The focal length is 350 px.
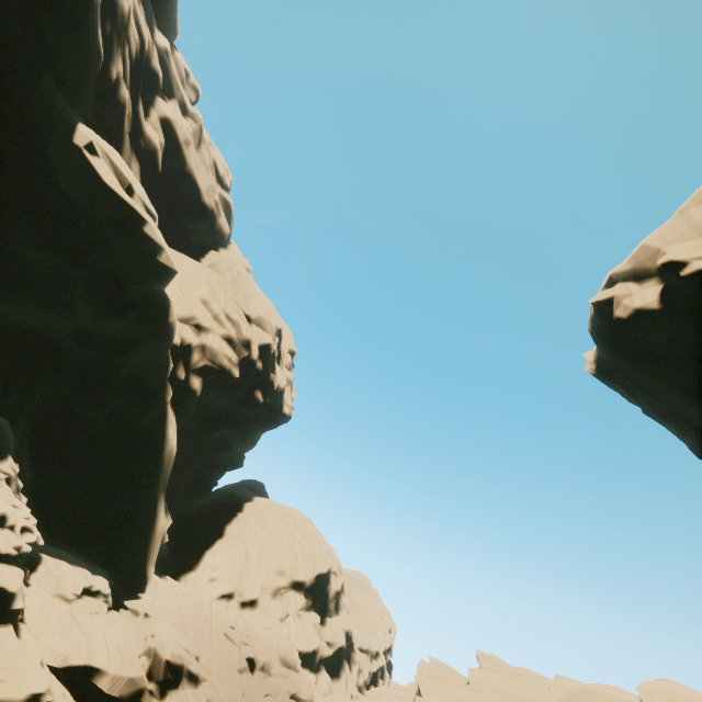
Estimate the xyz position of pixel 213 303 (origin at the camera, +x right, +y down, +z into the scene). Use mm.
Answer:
(-12391, -4295, 31594)

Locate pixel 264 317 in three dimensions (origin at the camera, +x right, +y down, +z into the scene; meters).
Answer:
(-10.00, -3.89, 40.78)

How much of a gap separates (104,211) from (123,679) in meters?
19.7

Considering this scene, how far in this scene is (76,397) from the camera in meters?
18.8

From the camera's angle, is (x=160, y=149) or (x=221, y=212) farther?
(x=221, y=212)

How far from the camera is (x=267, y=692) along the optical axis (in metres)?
19.8

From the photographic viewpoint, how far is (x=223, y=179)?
1829 inches

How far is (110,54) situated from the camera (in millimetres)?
23141

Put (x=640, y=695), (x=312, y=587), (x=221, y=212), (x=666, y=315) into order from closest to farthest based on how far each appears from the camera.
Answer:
(x=640, y=695)
(x=666, y=315)
(x=312, y=587)
(x=221, y=212)

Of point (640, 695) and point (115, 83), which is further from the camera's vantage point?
point (115, 83)

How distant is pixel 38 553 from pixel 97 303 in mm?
11403

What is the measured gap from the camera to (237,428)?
38.4 metres

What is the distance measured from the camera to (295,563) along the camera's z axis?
31219mm

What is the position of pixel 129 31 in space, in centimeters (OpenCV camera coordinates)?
(-1721, -2489, 2733)

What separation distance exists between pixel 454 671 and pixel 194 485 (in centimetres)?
3372

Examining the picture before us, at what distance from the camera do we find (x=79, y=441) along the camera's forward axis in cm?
1897

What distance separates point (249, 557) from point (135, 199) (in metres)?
27.7

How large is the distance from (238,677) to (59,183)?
2613 centimetres

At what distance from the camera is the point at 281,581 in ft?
96.9

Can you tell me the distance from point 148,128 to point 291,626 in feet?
147

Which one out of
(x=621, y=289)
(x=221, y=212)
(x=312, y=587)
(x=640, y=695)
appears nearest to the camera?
(x=640, y=695)

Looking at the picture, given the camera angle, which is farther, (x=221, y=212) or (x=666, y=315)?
(x=221, y=212)

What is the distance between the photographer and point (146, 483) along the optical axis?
22484 millimetres
